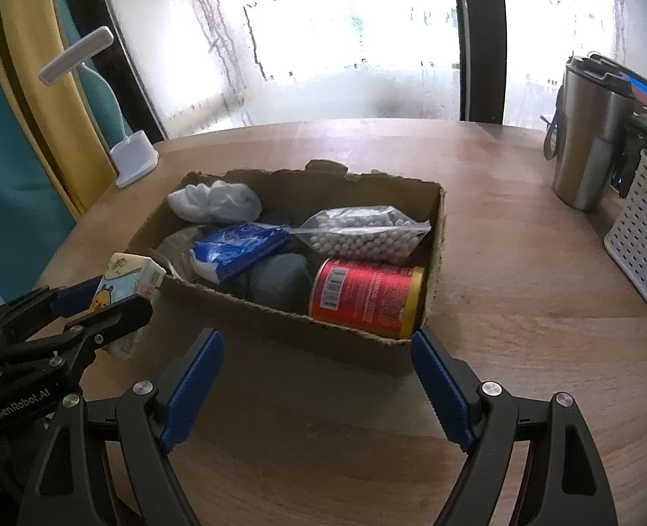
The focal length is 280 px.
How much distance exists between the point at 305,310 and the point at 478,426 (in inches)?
5.45

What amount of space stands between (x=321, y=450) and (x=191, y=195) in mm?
248

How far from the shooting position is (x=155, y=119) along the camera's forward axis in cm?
59.6

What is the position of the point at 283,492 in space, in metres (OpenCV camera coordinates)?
(-0.025, 0.150, 0.138)

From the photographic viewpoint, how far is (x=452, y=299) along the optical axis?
20.4 cm

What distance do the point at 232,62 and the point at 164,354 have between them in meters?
0.55

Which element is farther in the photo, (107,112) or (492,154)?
(107,112)

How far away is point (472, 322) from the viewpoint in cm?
18.8

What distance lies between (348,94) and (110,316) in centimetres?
52.0

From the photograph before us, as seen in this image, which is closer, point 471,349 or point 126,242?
point 471,349

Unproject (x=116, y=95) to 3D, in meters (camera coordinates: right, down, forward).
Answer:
(-0.552, -0.442, 0.502)

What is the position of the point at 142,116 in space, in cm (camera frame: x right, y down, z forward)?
(-48.9, -39.4, 57.4)

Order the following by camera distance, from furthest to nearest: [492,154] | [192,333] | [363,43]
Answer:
[363,43] > [492,154] > [192,333]

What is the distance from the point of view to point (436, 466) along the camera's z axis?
0.433ft

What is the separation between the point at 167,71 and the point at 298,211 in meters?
0.59

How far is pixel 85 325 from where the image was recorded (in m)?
0.10

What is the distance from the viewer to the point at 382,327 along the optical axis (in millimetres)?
149

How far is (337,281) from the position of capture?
0.534 feet

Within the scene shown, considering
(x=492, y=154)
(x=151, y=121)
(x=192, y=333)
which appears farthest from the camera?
(x=151, y=121)

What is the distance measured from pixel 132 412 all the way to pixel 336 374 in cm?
14.8

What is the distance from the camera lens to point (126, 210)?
1.307ft

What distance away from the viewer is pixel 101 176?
462 mm

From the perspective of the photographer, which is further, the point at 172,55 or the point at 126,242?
the point at 172,55
